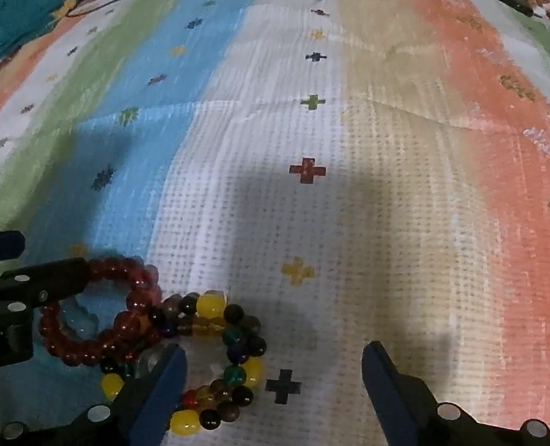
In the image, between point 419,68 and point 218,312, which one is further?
point 419,68

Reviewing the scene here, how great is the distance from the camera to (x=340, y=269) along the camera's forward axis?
153 millimetres

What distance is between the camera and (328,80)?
0.222 meters

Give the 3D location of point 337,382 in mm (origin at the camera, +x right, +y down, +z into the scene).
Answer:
(27, 69, 126)

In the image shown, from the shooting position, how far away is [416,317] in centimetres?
13.6

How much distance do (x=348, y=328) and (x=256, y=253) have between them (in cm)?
5.8

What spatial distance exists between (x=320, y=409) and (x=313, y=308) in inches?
1.83

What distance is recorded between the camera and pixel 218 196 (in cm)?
18.1

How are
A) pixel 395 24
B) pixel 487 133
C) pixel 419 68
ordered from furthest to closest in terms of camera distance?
pixel 395 24 > pixel 419 68 > pixel 487 133

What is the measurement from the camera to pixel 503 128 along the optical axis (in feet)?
0.631

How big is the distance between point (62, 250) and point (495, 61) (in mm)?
415

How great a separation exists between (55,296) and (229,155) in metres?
0.126

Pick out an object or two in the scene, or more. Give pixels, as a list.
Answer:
- multicoloured bead bracelet (223, 348)

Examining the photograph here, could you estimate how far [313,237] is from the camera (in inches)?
6.39

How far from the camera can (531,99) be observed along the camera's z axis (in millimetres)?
214

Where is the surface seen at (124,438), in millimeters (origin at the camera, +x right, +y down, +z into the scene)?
(-36, 48, 56)

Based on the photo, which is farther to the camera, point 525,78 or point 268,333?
point 525,78

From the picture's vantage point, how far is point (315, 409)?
0.395 ft
